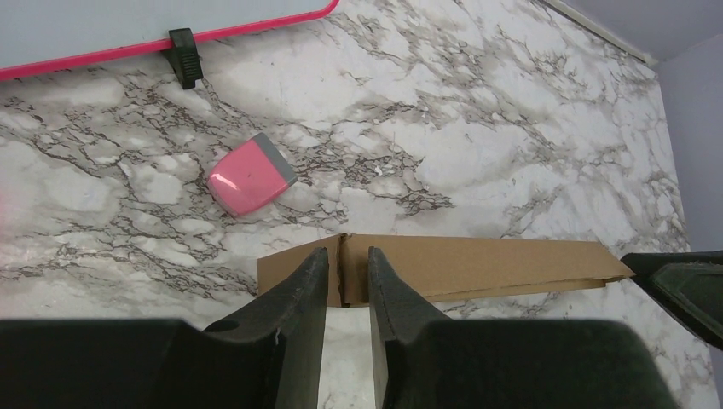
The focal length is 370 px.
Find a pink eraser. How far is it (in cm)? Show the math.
Location: (250, 175)
Opposite edges: (219, 202), (279, 153)
Span in the image = √((279 − 219)² + (202 − 153)²) = 77 px
Real span ≈ 5.3 cm
Depth = focal length × real span / span in the image = 370 × 5.3 / 77 = 25.5 cm
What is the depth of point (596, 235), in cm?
49.2
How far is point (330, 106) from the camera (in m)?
0.317
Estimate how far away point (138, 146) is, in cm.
23.8
